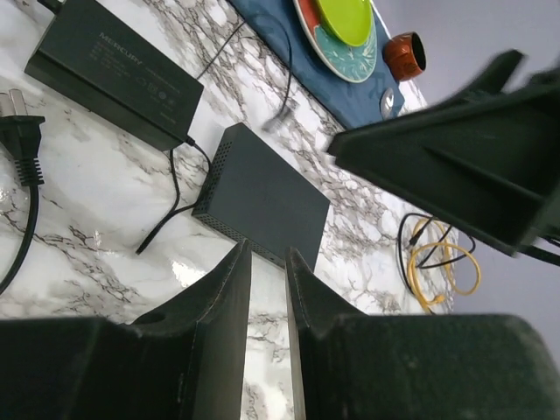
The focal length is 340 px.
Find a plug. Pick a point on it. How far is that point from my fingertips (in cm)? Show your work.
Where the fingertips would meet: at (267, 257), depth ≈ 14.9 cm
Plug: at (20, 131), depth ≈ 19.9 cm
Ahead = object depth − fingertip depth = 19.9 − 14.9 = 5.0 cm
Right of the fingertips ≈ -14.8 cm
Down from the fingertips ≈ -6.7 cm
Distance = √(ahead² + right² + down²) = √(5.0² + (-14.8)² + (-6.7)²) = 17.0 cm
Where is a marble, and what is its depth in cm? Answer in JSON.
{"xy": [108, 188], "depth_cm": 25.5}
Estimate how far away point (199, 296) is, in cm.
9.1
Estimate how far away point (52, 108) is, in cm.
23.2
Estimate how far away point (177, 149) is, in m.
0.301
